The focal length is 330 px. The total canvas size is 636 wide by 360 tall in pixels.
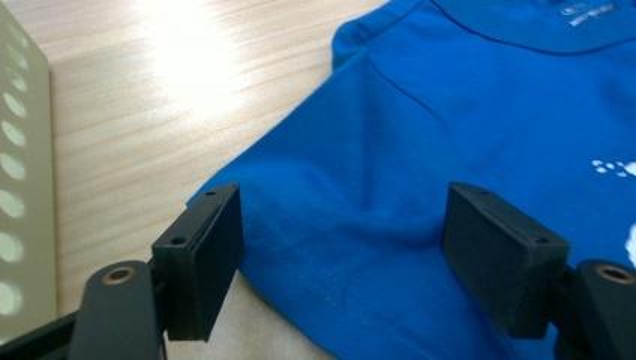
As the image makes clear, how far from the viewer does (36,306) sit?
0.093 metres

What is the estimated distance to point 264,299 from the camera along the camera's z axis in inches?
3.68

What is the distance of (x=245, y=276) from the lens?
9.2 centimetres

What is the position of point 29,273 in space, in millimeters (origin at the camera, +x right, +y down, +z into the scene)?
(-85, 27, 95)

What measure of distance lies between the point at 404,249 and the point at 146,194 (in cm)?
9.8

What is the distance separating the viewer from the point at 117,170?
0.132 meters

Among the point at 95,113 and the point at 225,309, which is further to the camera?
the point at 95,113

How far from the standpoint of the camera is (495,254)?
7.1 cm

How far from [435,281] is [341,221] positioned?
0.031 m

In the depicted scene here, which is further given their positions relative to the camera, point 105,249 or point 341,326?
point 105,249

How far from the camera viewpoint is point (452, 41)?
167 mm

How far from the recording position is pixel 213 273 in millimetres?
72

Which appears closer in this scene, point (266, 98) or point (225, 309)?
point (225, 309)

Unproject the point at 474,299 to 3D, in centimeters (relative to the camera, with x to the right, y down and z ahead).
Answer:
(3.8, 2.9, 7.9)

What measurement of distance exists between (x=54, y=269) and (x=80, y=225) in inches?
0.70

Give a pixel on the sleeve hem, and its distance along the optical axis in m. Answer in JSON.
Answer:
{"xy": [323, 263], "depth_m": 0.092}

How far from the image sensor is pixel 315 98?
0.123 m

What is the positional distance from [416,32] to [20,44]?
182 mm
